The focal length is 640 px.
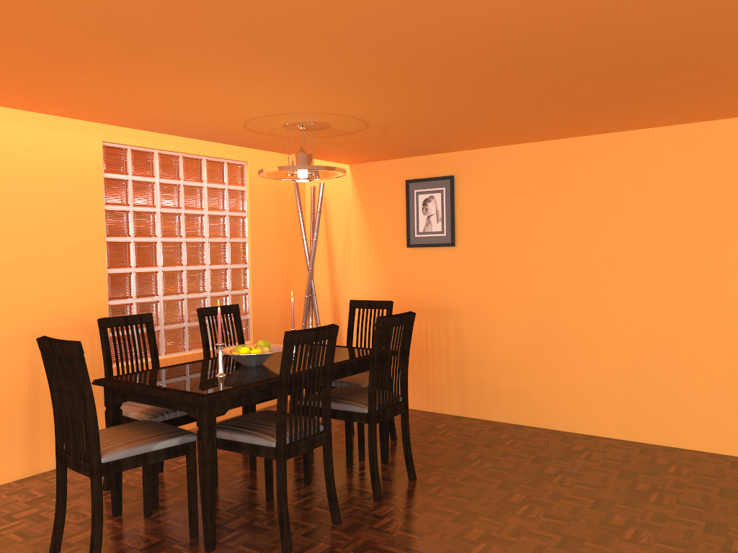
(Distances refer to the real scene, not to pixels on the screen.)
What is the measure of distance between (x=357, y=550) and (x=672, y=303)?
215 cm

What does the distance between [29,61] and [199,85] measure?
0.57 meters

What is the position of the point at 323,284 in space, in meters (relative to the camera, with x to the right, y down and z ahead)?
(-0.34, 0.06, 4.79)

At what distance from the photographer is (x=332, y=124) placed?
10.4 ft

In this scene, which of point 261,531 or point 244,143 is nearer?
point 261,531

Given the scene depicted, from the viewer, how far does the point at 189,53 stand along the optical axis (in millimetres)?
2012

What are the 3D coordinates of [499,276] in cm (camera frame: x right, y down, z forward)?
(81, 0, 397)

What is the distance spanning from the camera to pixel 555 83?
2.46 meters

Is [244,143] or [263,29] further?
[244,143]

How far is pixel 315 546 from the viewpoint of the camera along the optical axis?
235cm

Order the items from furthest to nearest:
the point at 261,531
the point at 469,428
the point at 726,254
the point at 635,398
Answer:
the point at 469,428
the point at 635,398
the point at 726,254
the point at 261,531

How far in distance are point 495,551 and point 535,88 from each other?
176 centimetres

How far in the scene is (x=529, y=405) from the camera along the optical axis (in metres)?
3.89

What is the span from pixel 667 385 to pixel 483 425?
1.08 meters

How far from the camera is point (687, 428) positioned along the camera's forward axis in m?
3.38

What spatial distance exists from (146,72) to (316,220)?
224 centimetres

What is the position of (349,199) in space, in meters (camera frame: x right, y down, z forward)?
(-0.14, -0.55, 4.62)

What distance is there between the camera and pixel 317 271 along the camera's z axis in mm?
4816

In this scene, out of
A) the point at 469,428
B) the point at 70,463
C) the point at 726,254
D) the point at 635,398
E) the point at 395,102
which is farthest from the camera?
the point at 469,428

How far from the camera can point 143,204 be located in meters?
3.72

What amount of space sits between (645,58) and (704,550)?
173cm

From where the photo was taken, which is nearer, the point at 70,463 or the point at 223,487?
the point at 70,463

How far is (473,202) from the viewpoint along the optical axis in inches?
159
